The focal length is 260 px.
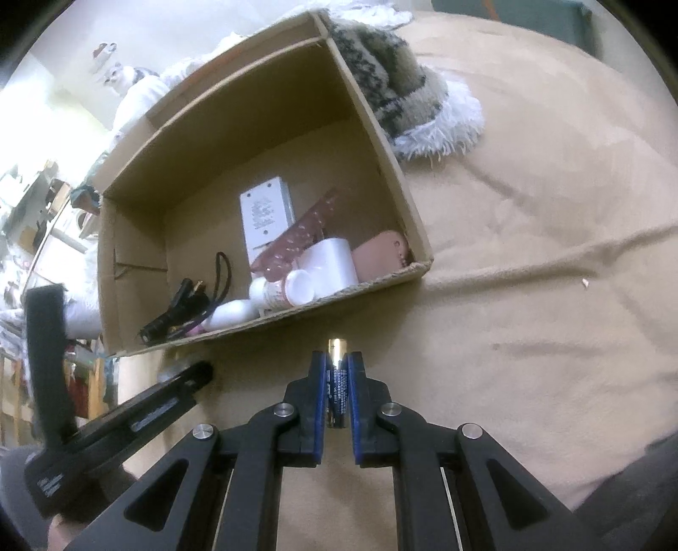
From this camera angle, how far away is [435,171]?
0.728 feet

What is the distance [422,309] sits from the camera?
0.582ft

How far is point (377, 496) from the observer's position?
5.31 inches

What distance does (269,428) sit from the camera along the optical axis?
6.8 centimetres

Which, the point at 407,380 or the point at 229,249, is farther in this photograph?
the point at 229,249

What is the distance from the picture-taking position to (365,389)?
0.298ft

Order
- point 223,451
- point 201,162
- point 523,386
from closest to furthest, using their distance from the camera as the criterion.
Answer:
point 223,451 < point 523,386 < point 201,162

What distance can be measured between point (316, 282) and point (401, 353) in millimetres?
78

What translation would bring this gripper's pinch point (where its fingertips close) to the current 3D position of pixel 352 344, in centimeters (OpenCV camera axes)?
(1.0, 0.0, 5.8)

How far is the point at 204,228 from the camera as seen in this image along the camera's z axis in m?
0.262

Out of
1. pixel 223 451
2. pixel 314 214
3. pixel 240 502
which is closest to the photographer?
pixel 240 502

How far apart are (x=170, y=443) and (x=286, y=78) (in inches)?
14.51

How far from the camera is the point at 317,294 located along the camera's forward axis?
187 mm

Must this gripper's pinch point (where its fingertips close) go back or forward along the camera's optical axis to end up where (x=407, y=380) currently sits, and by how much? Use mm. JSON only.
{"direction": "forward", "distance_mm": 33}

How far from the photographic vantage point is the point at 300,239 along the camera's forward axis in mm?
185

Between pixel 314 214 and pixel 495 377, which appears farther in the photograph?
pixel 314 214

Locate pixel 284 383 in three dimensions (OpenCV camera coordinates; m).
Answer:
(-0.041, 0.070, 0.193)

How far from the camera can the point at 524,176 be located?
179mm

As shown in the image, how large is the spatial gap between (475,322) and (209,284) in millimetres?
251

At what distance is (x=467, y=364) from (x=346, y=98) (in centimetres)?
23.8

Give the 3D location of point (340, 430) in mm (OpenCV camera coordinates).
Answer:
(3, 95, 164)

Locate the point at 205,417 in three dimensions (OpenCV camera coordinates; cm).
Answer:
(-12.5, 11.8, 20.6)

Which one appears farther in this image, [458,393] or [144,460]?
[144,460]

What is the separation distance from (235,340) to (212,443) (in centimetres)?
17.5

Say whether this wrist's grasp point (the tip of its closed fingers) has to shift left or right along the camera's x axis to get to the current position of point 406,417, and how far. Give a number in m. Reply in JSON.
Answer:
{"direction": "right", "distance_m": 0.020}

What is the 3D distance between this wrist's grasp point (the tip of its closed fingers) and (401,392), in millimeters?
60

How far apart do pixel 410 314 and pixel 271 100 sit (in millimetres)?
209
